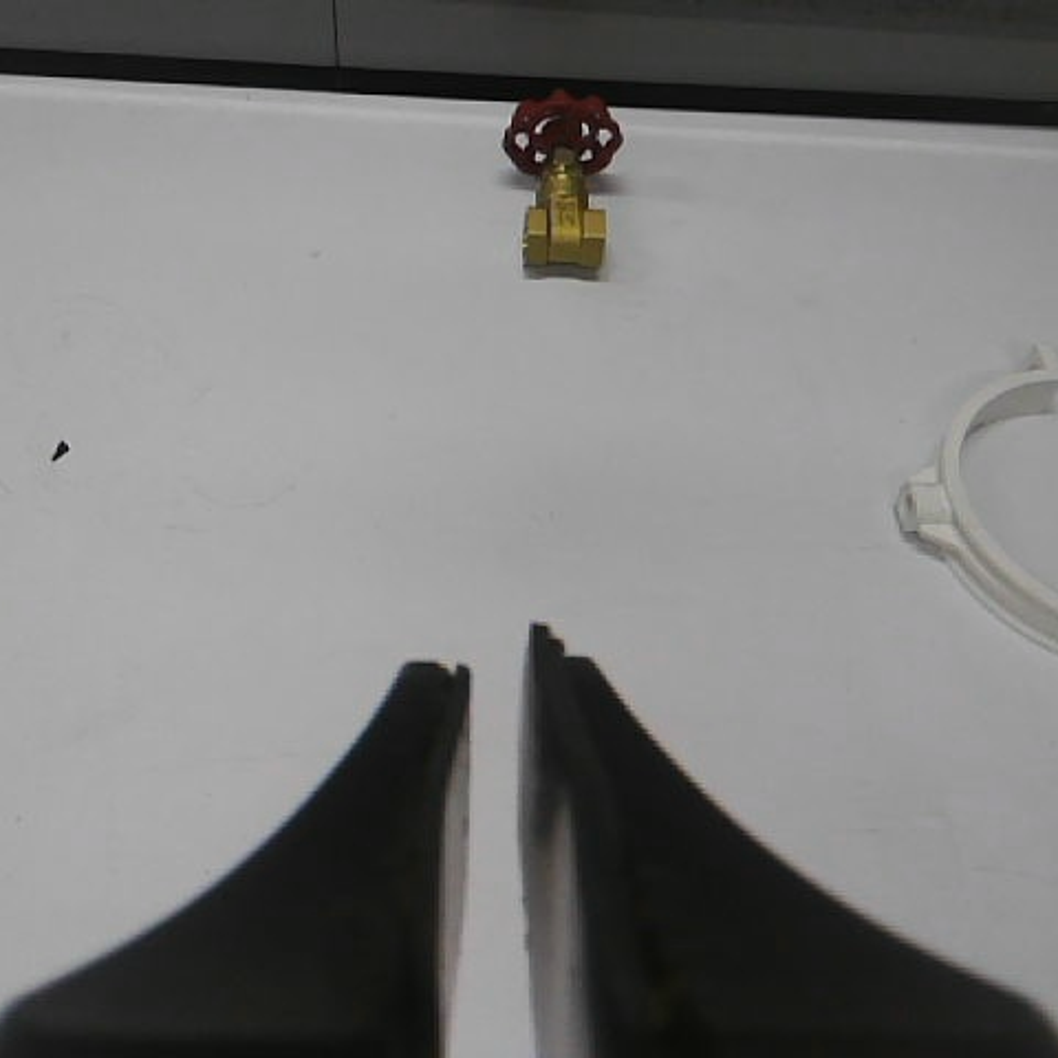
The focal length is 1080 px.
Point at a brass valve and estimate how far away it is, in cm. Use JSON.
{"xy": [560, 137], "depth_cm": 47.9}
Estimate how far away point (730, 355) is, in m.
0.445
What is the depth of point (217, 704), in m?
0.340
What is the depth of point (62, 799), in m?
0.319
